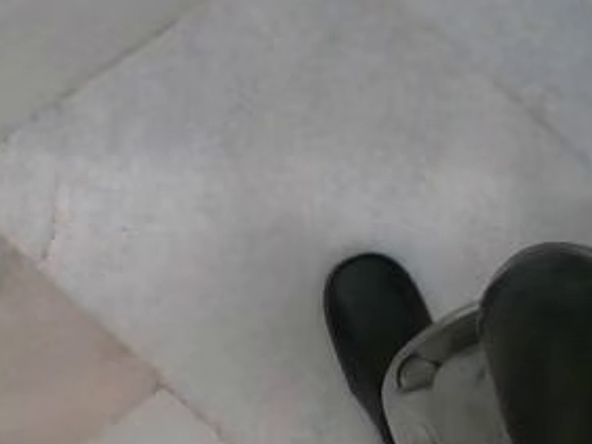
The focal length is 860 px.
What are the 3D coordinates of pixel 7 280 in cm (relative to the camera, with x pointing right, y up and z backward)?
(-21.2, -4.4, -60.0)

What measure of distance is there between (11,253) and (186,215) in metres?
0.132

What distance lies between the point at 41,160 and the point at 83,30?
0.100 metres

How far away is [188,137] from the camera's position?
0.611 metres

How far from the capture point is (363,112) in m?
0.619

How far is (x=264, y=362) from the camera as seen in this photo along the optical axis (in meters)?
0.611

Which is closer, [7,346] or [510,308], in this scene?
[510,308]

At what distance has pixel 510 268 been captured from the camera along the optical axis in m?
0.107

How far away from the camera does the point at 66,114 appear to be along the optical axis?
0.606 m

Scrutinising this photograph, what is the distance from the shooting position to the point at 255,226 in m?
0.613

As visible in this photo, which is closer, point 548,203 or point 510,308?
point 510,308

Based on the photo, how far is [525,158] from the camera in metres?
0.626

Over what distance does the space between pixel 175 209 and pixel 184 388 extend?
0.427 feet

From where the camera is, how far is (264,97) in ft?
2.016

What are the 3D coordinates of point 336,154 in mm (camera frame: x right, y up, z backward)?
(26, 47, -617)

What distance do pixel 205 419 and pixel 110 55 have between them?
0.273 metres

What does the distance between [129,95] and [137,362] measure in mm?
194

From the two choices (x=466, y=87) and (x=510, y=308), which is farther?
(x=466, y=87)

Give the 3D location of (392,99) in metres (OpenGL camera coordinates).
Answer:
(0.066, 0.085, -0.620)

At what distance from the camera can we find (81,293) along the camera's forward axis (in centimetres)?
60.5

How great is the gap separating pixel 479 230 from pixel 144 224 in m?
0.237
